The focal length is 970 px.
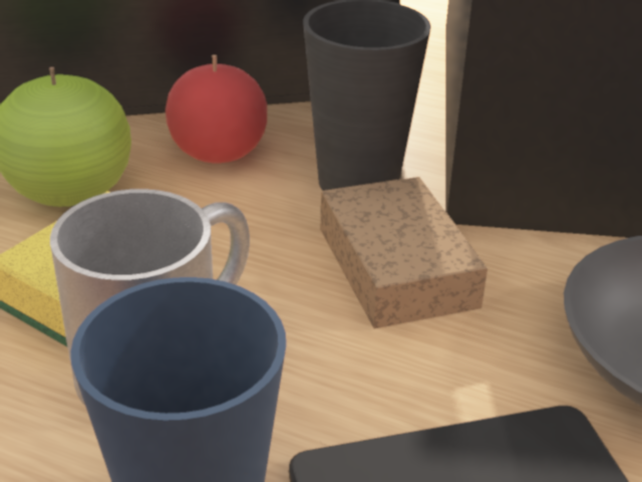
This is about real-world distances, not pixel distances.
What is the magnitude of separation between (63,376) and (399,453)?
17.0cm

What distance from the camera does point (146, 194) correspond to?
0.456m

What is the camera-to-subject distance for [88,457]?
43.3 cm

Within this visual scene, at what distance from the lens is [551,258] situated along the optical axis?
0.564m

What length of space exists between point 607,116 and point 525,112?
1.78 inches

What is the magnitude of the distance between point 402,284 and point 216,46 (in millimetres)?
259

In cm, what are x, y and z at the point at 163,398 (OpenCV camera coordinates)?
(-6.5, 6.5, 40.1)

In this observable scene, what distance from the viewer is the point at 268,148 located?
0.660 meters

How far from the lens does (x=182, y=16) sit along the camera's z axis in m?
0.648

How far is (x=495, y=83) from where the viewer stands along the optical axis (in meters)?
0.534

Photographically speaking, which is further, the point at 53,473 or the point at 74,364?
the point at 53,473

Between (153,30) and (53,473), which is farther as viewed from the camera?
(153,30)

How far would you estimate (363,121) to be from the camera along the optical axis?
22.24 inches

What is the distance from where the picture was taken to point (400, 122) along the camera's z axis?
57.5 cm

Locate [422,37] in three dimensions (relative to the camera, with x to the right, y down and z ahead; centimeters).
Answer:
(5.8, -11.5, 54.9)

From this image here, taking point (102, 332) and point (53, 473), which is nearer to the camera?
point (102, 332)

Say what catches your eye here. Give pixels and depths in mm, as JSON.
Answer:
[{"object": "box", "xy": [401, 252], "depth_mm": 516}, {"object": "cup", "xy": [363, 87], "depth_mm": 550}]
